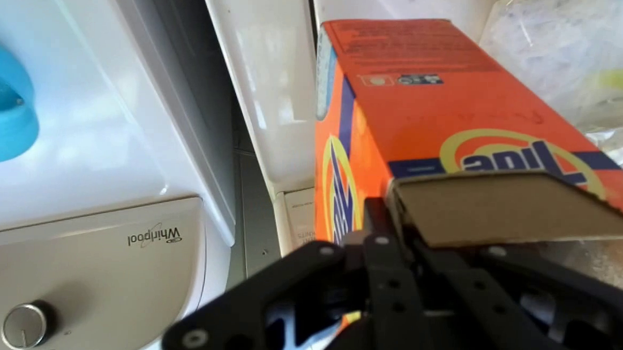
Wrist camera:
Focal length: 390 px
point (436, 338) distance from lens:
8.6 centimeters.
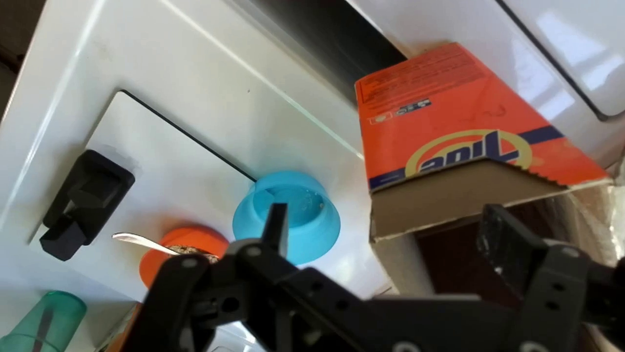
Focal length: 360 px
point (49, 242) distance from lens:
41.6 centimeters.
